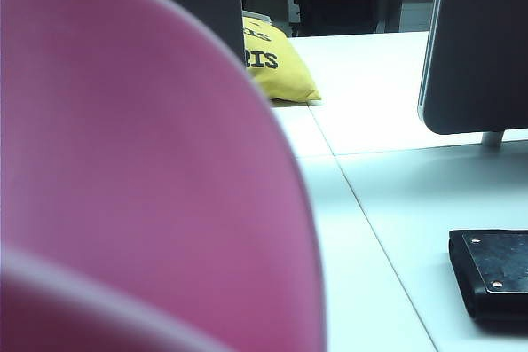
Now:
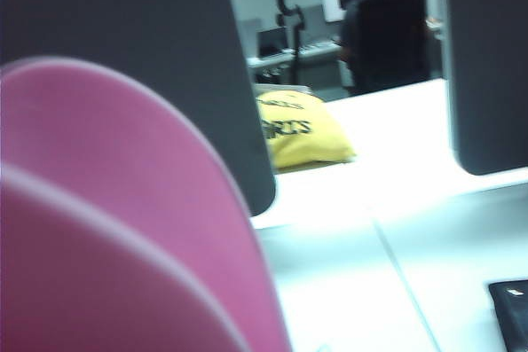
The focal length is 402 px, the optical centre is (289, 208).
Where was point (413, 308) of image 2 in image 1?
[380, 248]
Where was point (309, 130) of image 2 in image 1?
[275, 65]
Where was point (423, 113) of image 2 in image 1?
[382, 66]
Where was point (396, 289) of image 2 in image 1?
[364, 230]
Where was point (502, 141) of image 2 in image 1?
[465, 105]
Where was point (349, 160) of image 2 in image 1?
[313, 103]
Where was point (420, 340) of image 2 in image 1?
[387, 275]
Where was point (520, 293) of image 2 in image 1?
[477, 240]
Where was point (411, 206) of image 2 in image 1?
[374, 155]
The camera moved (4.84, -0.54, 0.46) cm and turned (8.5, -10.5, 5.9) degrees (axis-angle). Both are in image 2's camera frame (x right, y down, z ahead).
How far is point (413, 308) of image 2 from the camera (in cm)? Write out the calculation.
In image 1: (380, 248)
Lens distortion: small
With the camera's turn undone = (380, 248) rotated by (-8.5, 10.5, -5.9) degrees = (473, 300)
Shift in x = 473 - 413 = 60 px
Pixels from centre = 473 - 289 = 184 px
Depth = (focal length × move right - pixels from centre × move ahead) / shift = (402 × 4.84 - 184 × 0.46) / 60 = (1945.68 - 84.64) / 60 = 1861.04 / 60 = 31.0 cm
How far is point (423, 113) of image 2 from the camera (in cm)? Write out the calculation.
In image 1: (382, 66)
Lens distortion: small
With the camera's turn undone = (382, 66) rotated by (-8.5, 10.5, -5.9) degrees = (445, 112)
Shift in x = 445 - 423 = 22 px
Pixels from centre = 445 - 289 = 156 px
Depth = (focal length × move right - pixels from centre × move ahead) / shift = (402 × 4.84 - 156 × 0.46) / 22 = (1945.68 - 71.76) / 22 = 1873.92 / 22 = 85.2 cm
